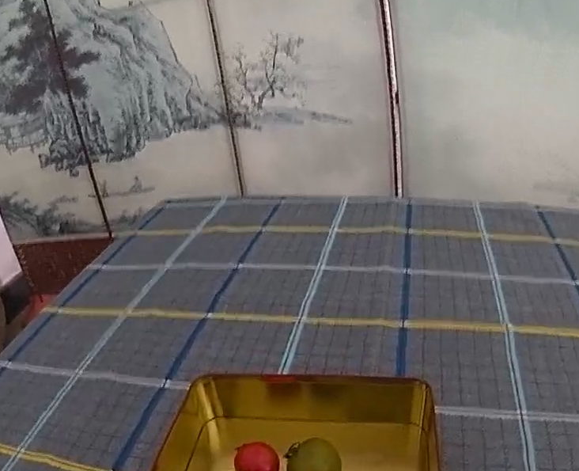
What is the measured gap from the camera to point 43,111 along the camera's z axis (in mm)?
1402

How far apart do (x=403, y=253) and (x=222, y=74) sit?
0.863 meters

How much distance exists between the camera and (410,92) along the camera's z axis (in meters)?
0.986

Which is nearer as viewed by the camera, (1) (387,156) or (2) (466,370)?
(2) (466,370)

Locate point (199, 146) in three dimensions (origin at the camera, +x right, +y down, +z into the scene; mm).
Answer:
(-250, -259, 1366)

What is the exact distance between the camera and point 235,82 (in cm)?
124.9

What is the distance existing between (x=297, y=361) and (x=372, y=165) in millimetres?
760

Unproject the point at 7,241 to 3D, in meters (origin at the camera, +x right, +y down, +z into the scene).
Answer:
(-1.097, -0.018, 1.686)

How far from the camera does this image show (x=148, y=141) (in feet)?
4.571

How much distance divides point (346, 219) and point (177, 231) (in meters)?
0.257

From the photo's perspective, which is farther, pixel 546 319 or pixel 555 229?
pixel 555 229

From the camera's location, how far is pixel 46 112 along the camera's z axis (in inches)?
55.22

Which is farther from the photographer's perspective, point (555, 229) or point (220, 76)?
point (220, 76)

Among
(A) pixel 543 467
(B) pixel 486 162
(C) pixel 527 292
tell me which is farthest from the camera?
(B) pixel 486 162

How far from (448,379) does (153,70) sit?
1198 mm

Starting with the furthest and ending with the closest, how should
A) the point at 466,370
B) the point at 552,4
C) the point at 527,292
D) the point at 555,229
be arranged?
the point at 552,4 → the point at 555,229 → the point at 527,292 → the point at 466,370

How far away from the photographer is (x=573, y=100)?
0.892 meters

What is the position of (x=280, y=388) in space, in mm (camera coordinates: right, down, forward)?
(-6, 111, 343)

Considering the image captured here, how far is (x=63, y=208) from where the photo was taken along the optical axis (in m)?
1.571

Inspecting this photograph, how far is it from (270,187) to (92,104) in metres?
0.605

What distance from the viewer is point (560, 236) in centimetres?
61.1

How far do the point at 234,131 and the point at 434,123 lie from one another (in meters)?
0.558

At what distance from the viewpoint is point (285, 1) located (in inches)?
41.53
